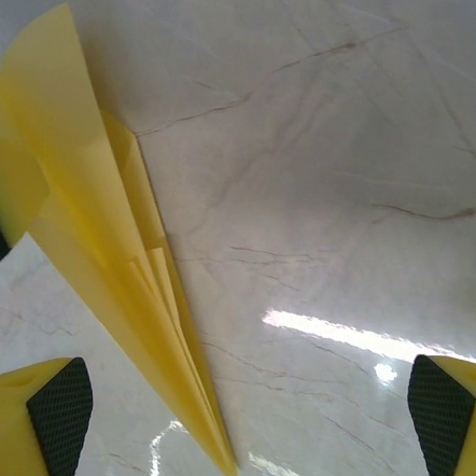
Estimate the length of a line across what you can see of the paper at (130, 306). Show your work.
True size ~ 19.0 cm
Endpoints: (5, 56), (198, 442)
Size in pixels = sqrt((198 - 5)**2 + (442 - 56)**2) = 432 px
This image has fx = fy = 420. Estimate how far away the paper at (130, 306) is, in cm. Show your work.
Distance from the camera = focal length * true size / size in pixels = 420 * 19.0 / 432 = 18.5 cm
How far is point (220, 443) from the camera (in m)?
0.167
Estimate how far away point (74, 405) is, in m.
0.086
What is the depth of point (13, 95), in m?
0.193
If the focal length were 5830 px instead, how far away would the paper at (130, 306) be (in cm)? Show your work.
Distance from the camera = focal length * true size / size in pixels = 5830 * 19.0 / 432 = 256.4 cm
